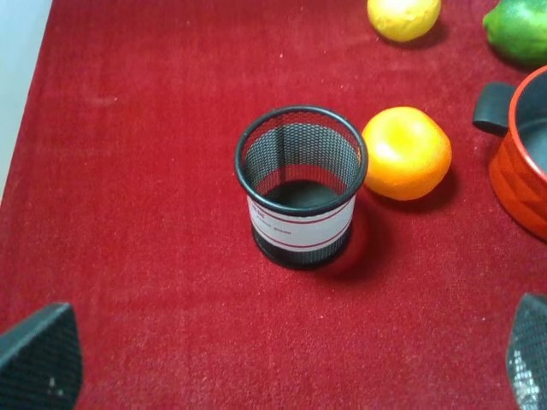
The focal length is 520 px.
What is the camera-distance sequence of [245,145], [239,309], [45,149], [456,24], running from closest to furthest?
[245,145] → [239,309] → [45,149] → [456,24]

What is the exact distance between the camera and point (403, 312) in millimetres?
391

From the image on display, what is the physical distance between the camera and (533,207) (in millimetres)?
390

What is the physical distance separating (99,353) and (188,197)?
14.2 cm

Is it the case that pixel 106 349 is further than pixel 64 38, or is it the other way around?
pixel 64 38

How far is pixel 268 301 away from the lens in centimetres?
39.8

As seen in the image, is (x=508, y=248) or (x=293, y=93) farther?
(x=293, y=93)

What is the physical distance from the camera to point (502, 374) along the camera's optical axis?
1.199 ft

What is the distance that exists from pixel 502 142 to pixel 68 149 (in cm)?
37.5

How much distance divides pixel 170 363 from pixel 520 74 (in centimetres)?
41.5

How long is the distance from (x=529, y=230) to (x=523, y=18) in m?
0.198

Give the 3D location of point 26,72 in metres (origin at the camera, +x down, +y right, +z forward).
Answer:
(-0.133, -0.251, 0.533)

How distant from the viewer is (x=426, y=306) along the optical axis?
0.392 metres

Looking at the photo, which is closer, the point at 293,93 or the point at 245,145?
the point at 245,145

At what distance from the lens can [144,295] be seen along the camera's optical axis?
15.92 inches

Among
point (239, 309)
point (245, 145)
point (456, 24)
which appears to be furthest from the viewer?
point (456, 24)

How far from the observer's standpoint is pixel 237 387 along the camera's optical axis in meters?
0.367

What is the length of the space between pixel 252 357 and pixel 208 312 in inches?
1.91

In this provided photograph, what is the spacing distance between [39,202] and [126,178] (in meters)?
0.075

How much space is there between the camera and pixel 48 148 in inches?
19.01

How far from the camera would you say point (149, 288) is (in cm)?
40.7

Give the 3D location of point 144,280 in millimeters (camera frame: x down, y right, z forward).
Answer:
(61, -102, 411)

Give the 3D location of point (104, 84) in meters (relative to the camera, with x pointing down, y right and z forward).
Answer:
(-0.117, -0.168, 0.522)
